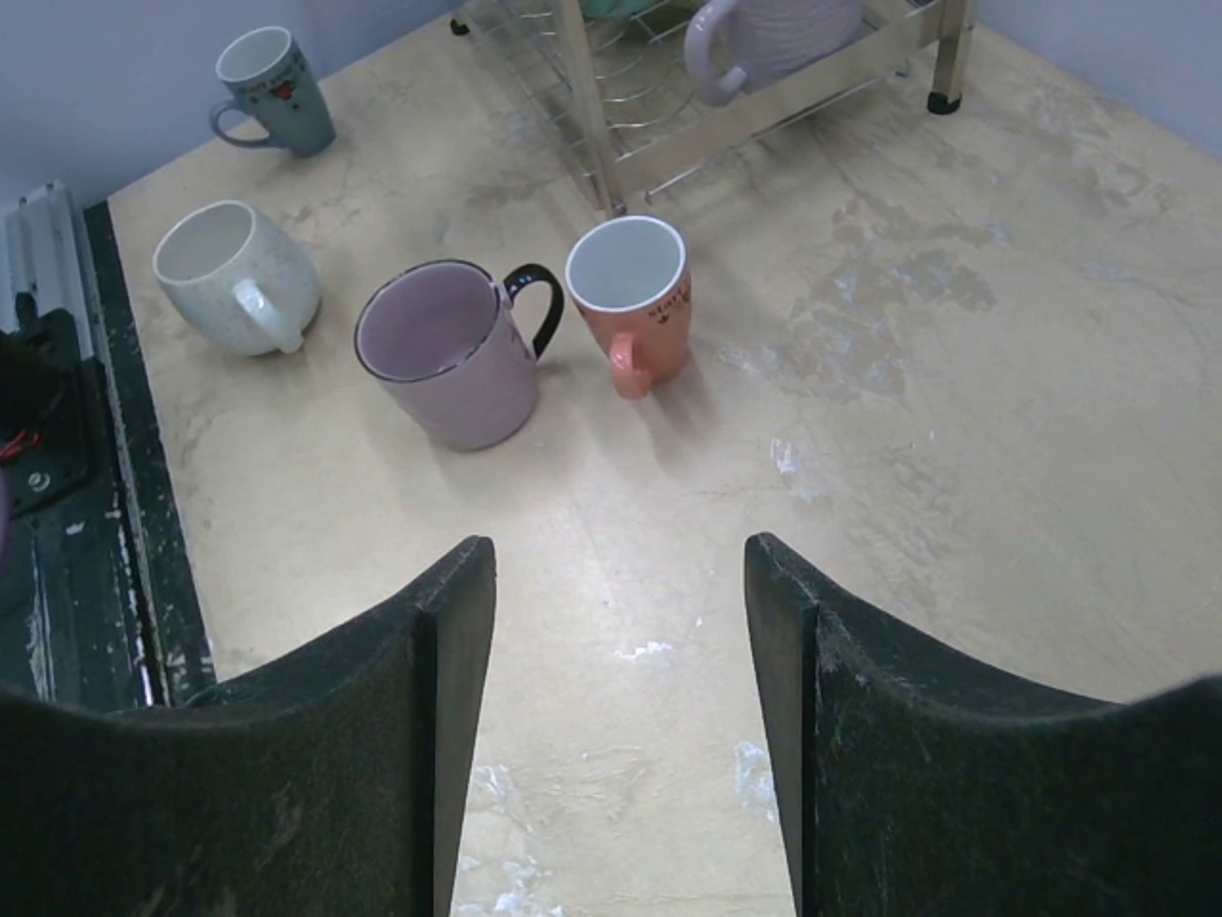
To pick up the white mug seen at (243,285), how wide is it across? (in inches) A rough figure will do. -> About 4 inches.
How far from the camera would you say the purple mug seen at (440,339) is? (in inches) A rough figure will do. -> About 19 inches.
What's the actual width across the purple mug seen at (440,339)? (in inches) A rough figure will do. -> About 4 inches.
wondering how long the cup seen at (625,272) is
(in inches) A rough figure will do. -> About 4 inches.
